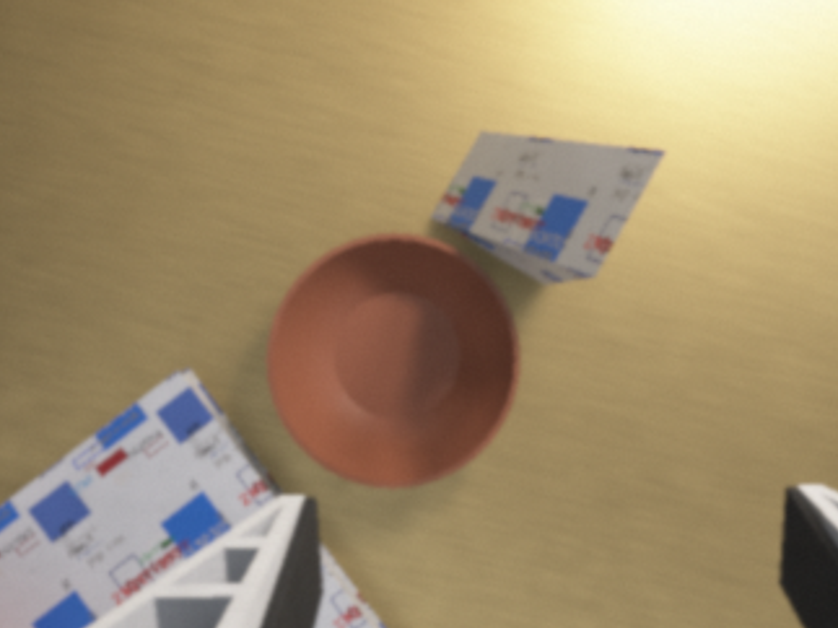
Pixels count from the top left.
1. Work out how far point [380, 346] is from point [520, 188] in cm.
11.8
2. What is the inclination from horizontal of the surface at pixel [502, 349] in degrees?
57
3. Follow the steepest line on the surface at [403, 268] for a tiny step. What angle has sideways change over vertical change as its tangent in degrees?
43
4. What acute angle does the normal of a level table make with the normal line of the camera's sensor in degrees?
1
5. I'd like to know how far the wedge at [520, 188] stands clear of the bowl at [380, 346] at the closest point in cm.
0.9
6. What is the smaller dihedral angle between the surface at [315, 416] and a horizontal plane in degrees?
53
